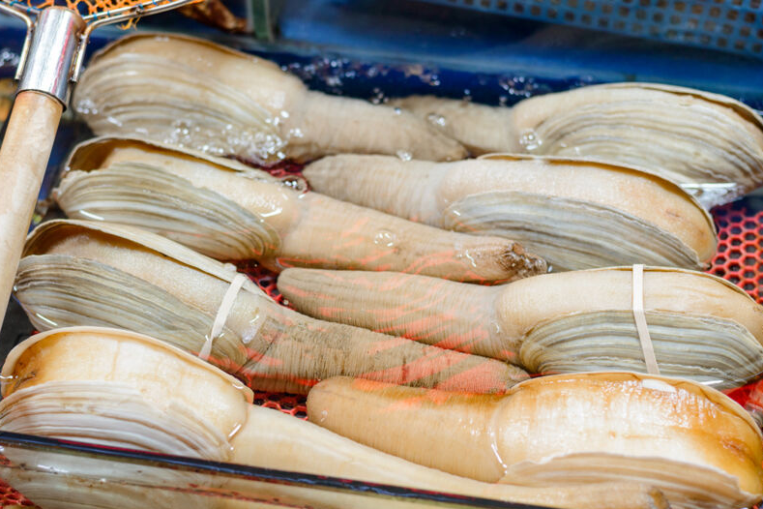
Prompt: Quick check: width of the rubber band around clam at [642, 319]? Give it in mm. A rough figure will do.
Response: Roughly 7 millimetres

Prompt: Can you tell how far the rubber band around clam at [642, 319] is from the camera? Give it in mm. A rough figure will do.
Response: Roughly 756 millimetres

